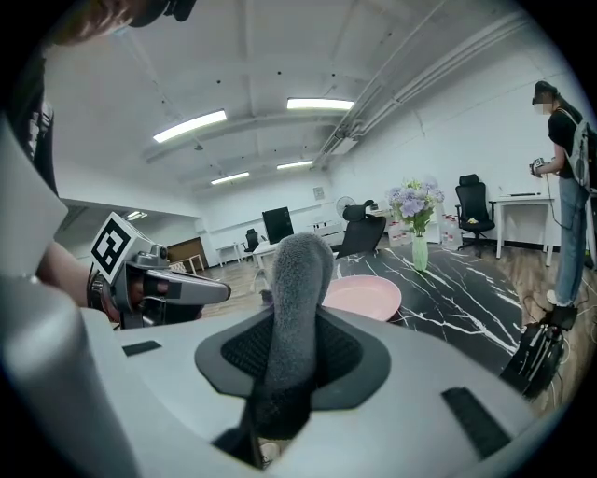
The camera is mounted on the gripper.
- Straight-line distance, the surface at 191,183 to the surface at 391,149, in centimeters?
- Around 600.7 centimeters, point to point.
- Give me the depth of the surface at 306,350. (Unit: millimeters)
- That's 79 millimeters.
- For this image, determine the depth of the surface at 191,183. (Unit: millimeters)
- I'd say 3998 millimeters.
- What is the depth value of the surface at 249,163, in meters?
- Depth: 4.297 meters.
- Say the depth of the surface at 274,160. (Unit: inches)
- 175.9 inches or so.
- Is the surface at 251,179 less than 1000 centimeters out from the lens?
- Yes
